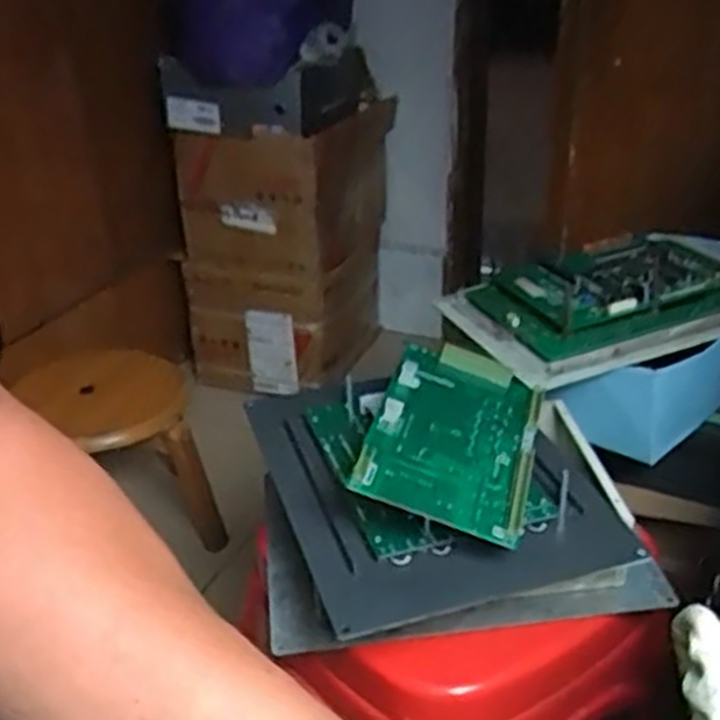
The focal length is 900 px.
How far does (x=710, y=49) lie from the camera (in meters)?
1.028

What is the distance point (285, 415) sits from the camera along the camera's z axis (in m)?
0.769

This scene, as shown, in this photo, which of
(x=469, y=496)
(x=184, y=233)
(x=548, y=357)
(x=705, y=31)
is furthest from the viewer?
(x=184, y=233)

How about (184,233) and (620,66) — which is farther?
(184,233)

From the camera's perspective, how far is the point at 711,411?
0.828 metres

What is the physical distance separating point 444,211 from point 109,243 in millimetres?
636

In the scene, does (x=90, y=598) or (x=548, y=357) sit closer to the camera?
(x=90, y=598)

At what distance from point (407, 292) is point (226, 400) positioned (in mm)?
459

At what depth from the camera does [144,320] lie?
171.1 cm

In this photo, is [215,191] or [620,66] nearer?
[620,66]

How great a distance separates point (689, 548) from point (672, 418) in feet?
0.404

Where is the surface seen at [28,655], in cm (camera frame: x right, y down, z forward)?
(-10.3, 9.3, 28.2)

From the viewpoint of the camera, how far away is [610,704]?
686 mm

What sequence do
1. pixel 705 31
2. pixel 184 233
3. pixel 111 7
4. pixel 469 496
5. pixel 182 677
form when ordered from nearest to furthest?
pixel 182 677 < pixel 469 496 < pixel 705 31 < pixel 111 7 < pixel 184 233

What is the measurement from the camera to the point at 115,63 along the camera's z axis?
1494 mm

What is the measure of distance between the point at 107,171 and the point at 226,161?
20.8cm

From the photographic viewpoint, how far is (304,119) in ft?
4.896

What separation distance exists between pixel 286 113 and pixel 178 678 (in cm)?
130.7

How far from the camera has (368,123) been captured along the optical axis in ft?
5.587

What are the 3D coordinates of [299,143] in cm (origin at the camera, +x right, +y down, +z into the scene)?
(-9.5, -34.6, 150.2)

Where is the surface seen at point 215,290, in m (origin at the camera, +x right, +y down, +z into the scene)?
(-0.265, -0.125, 1.705)

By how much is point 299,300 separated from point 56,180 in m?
0.447

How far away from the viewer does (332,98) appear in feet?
4.909
